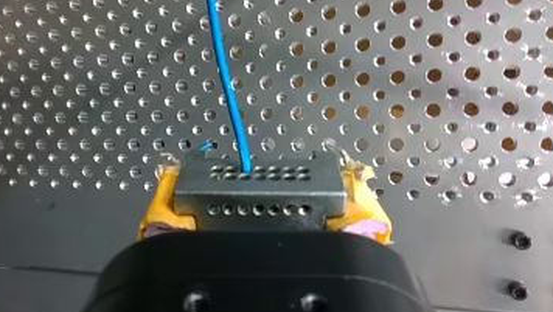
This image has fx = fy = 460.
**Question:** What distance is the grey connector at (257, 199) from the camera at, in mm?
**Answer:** 115 mm

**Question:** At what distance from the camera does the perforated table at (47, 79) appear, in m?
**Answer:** 0.342 m

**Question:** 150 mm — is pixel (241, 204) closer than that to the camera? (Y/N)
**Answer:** Y

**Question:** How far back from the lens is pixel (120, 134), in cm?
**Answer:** 33.2 cm

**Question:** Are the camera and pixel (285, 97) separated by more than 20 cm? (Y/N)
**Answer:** Y

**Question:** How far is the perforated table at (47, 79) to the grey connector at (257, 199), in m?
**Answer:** 0.290 m

